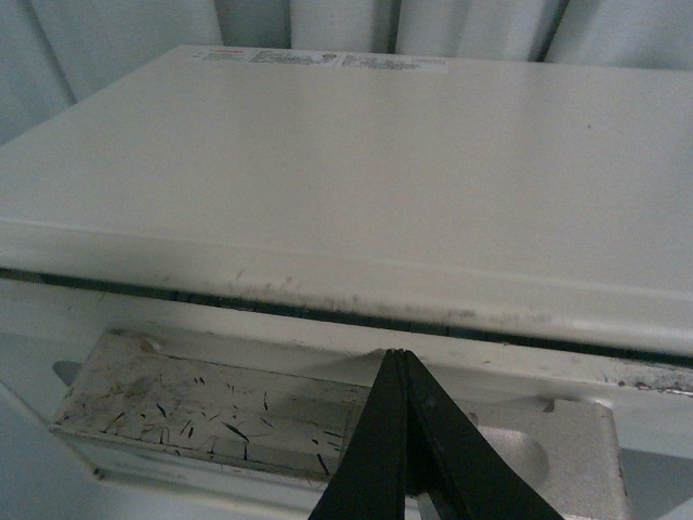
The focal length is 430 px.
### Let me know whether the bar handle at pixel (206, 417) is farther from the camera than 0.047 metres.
yes

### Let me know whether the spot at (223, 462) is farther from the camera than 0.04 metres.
yes

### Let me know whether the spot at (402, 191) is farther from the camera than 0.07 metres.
yes

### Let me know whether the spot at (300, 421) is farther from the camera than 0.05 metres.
yes

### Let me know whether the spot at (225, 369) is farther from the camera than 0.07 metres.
yes

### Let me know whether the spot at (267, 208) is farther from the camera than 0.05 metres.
yes

